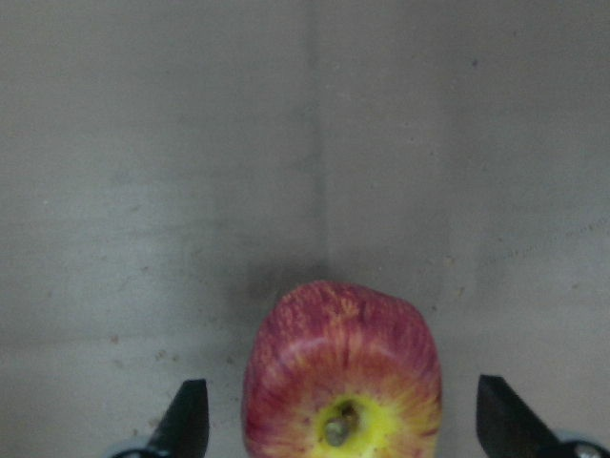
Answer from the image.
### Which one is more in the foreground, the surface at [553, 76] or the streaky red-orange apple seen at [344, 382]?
streaky red-orange apple seen at [344, 382]

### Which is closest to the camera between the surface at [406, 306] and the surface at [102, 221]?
surface at [406, 306]

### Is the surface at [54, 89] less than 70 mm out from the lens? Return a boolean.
false

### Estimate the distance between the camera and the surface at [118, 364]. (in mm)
178

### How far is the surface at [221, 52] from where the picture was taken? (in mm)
162

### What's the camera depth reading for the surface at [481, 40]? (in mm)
166

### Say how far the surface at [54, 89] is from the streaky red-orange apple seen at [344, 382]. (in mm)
145

